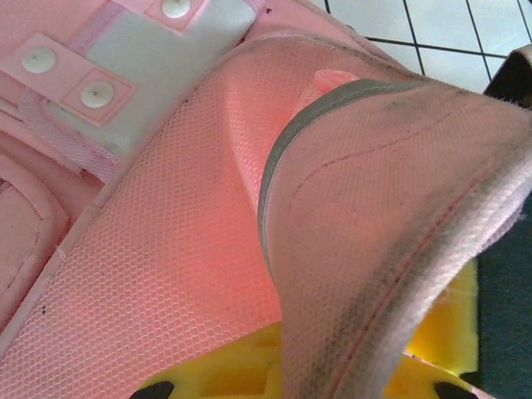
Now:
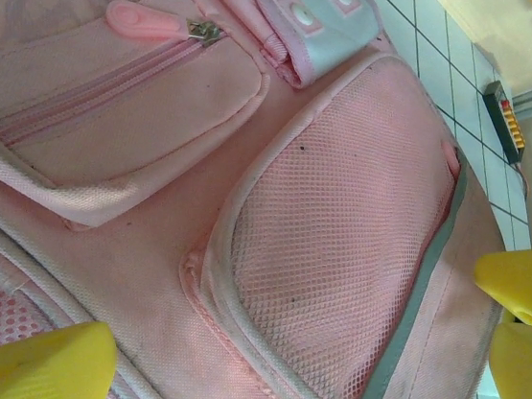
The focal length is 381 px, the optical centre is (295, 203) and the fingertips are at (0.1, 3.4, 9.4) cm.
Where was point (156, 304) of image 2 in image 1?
out of view
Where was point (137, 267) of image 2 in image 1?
out of view
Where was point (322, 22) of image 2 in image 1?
[135, 79]
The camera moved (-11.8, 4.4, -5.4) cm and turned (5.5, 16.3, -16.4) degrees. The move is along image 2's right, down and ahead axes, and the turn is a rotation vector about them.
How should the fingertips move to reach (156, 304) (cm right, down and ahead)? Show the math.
Match in image 1: out of view, so can't triangulate
Estimated depth ≈ 13.1 cm
Right of the camera = (x − centre x) × depth ÷ focal length = (156 − 295) × 13.1 ÷ 381 = -4.8 cm
Down from the camera = (y − centre y) × depth ÷ focal length = (304 − 203) × 13.1 ÷ 381 = 3.5 cm
Offset = (right, down, depth) − fingertips = (-4.8, 3.5, 13.1) − (0.1, 3.4, 9.4) = (-4.9, 0.1, 3.7) cm
Is that point where the fingertips would close? no
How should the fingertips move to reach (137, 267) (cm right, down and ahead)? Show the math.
Match in image 1: out of view, so can't triangulate
Estimated depth ≈ 13.1 cm
Right of the camera = (x − centre x) × depth ÷ focal length = (137 − 295) × 13.1 ÷ 381 = -5.4 cm
Down from the camera = (y − centre y) × depth ÷ focal length = (267 − 203) × 13.1 ÷ 381 = 2.2 cm
Offset = (right, down, depth) − fingertips = (-5.4, 2.2, 13.1) − (0.1, 3.4, 9.4) = (-5.5, -1.2, 3.7) cm
Is that point where the fingertips would close? no
